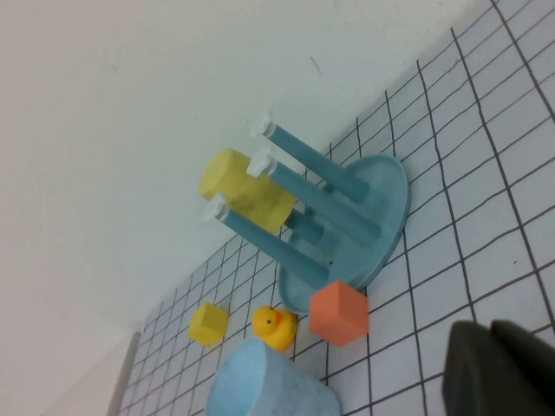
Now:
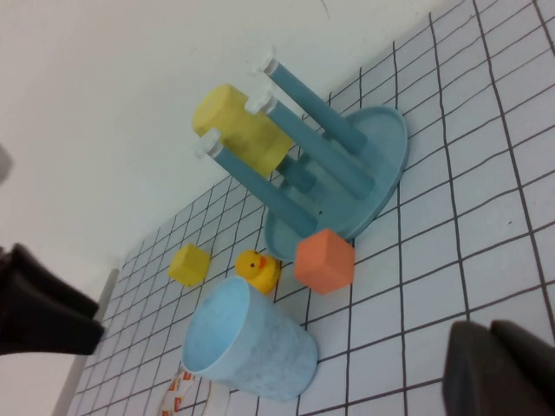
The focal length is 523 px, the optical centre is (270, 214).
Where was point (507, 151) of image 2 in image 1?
[505, 190]
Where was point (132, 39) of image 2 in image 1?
[137, 112]
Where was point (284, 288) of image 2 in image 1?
[301, 342]
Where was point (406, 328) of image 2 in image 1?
[425, 377]
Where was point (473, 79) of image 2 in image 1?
[465, 121]
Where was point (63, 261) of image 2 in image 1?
[86, 329]
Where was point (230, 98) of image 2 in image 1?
[233, 161]
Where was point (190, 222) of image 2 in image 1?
[206, 280]
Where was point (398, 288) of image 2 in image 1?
[413, 335]
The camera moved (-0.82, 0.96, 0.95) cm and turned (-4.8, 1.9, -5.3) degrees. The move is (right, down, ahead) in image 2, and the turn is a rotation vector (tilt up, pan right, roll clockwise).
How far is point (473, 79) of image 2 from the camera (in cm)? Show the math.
Same point in image 1: (465, 121)
Lens distortion: small
Corrected for the turn = (465, 121) rotated by (4.8, -1.9, 5.3) degrees = (458, 94)
Disparity in x = 458 - 473 = -15 px
Pixels from centre = 458 - 270 = 188 px
Depth = (focal length * move right - pixels from centre * move ahead) / disparity = (523 * (-0.82) - 188 * 0.95) / (-15) = (-428.86 - 178.6) / (-15) = -607.46 / (-15) = 40.5 cm
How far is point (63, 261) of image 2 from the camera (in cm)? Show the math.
Same point in image 1: (86, 329)
Lens distortion: small
Corrected for the turn = (86, 329) rotated by (4.8, -1.9, 5.3) degrees = (61, 267)
Disparity in y = 267 - 261 = 6 px, too small to triangulate
Depth: about 88.7 cm
